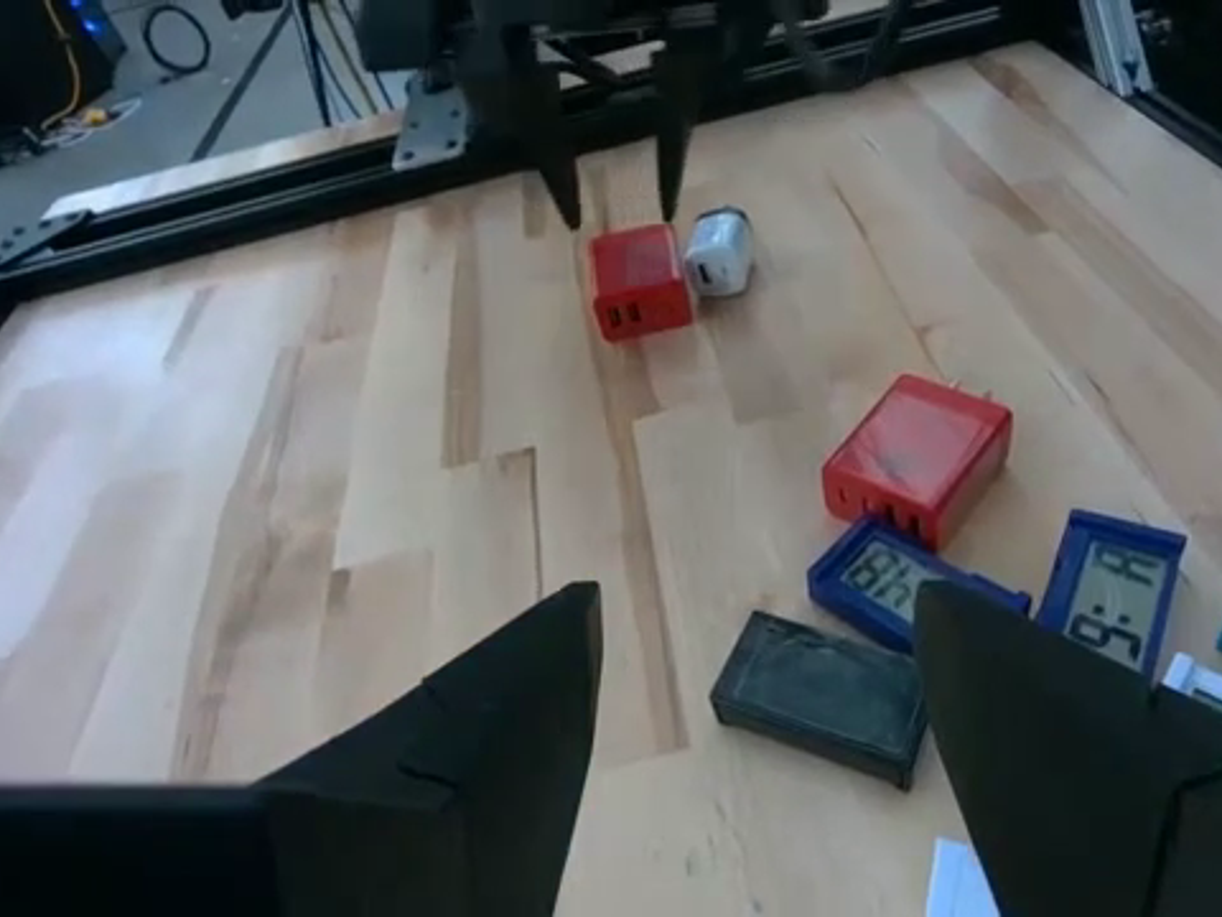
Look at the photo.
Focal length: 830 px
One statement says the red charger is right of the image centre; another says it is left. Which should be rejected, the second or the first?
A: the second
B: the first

A

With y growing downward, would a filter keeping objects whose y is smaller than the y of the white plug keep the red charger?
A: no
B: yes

A

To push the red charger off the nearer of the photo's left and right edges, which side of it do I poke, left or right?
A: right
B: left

B

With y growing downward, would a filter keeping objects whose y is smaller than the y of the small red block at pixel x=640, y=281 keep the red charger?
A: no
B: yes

A

